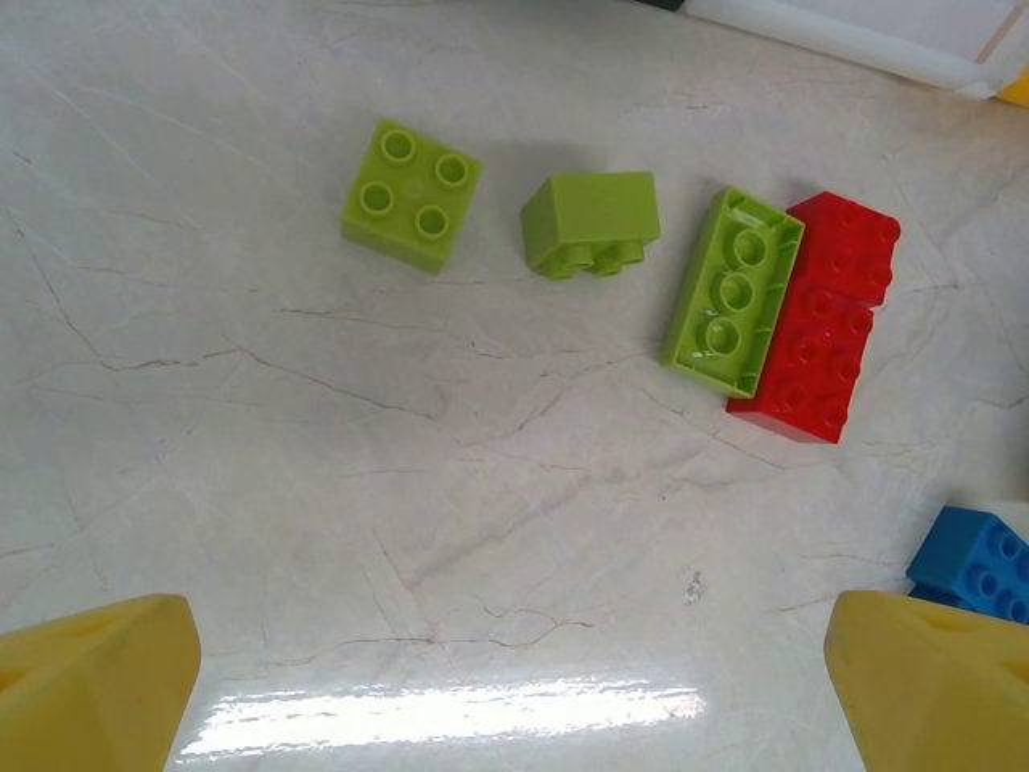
Does moving the lime green lego at <742, 266> leftward, as the camera sees it, eat into the gap between it and the square lime brick at <584, 221>?
yes
Is pulling the lime green lego at <742, 266> to the left in the photo a way to move it away from the square lime brick at <584, 221>?
no
